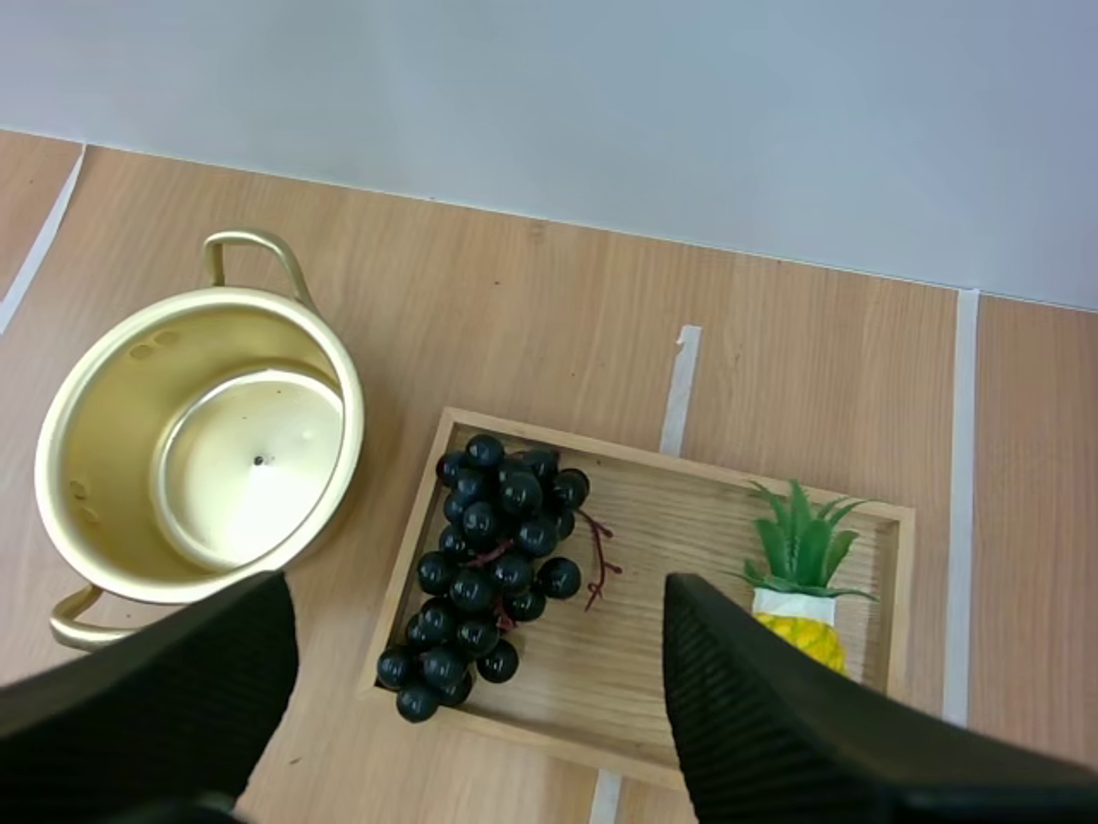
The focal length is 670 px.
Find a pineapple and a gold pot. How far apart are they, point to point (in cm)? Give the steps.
Pineapple: pixel (795, 601), depth ≈ 30.4 cm
Gold pot: pixel (199, 442), depth ≈ 40.1 cm
Offset in the image plane ≈ 33.3 cm
Depth offset = 40.1 − 30.4 = 9.7 cm
Distance = √(offset in the image plane² + depth offset²) = √(33.3² + 9.7²) = 34.7 cm
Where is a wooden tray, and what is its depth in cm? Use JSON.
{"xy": [580, 702], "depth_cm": 34.0}
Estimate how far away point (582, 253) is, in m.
0.44
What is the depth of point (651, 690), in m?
0.34
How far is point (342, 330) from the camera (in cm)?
42.7
